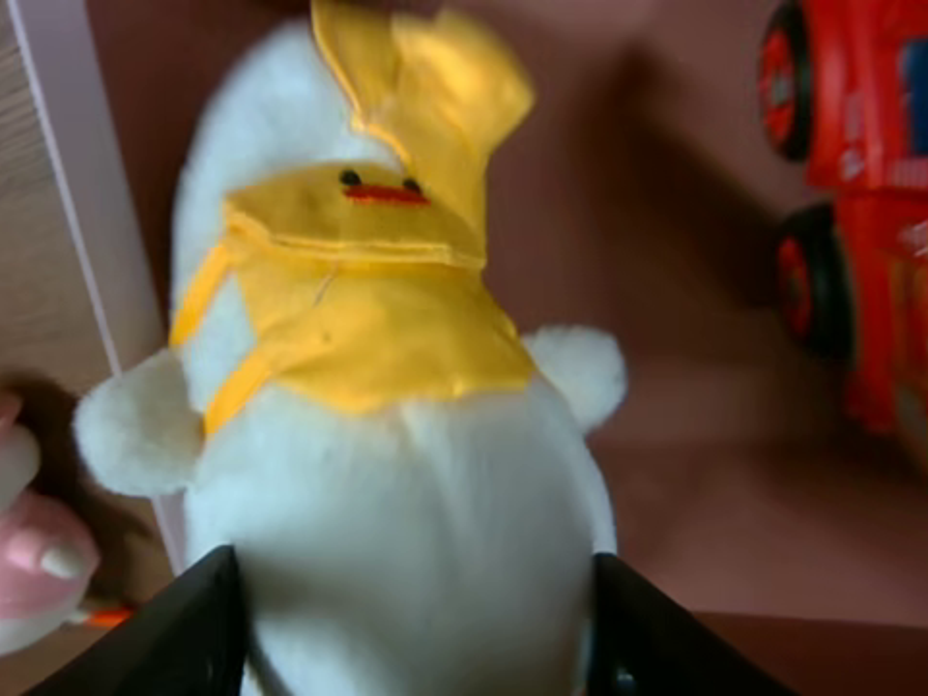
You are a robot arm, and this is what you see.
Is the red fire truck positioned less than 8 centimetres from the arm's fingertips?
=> No
